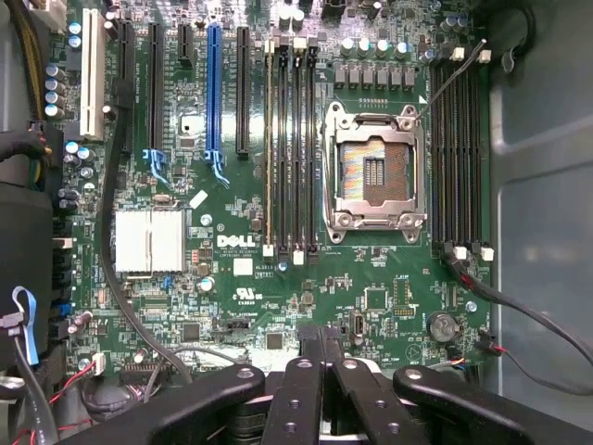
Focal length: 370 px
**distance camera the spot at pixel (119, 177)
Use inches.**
10.1 inches from the camera.

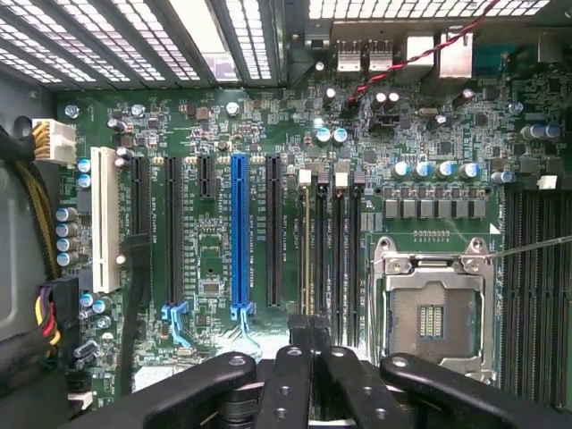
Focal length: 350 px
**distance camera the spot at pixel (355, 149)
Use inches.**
8.5 inches from the camera.

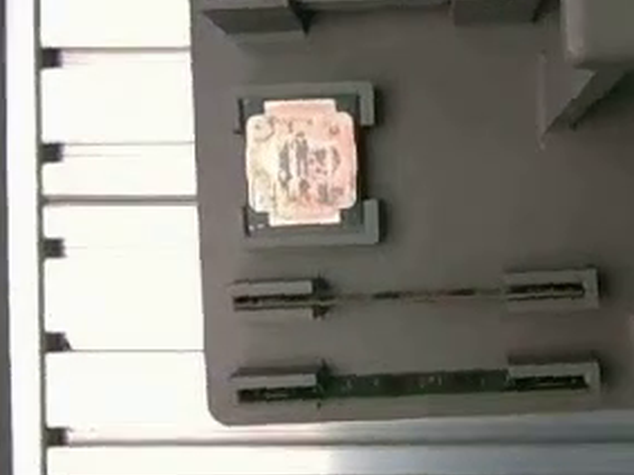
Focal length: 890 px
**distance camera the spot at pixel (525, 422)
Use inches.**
14.1 inches from the camera.

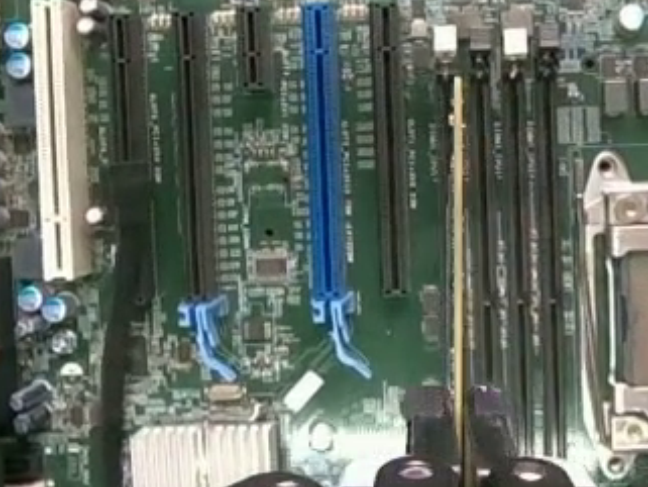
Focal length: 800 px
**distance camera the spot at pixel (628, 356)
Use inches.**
9.6 inches from the camera.

